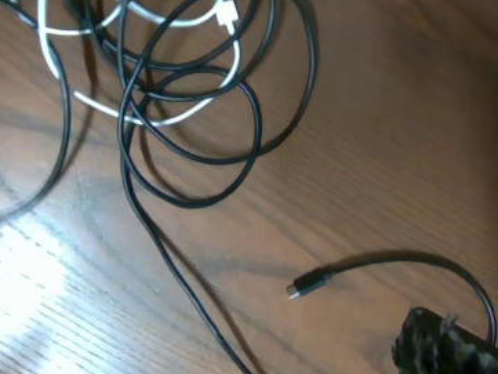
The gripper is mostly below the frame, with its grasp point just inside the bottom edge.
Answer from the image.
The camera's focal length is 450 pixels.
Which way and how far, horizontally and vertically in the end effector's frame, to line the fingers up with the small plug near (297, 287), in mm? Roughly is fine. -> right: 80 millimeters / down: 122 millimeters
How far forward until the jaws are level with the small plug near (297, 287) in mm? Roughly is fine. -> 196 millimeters
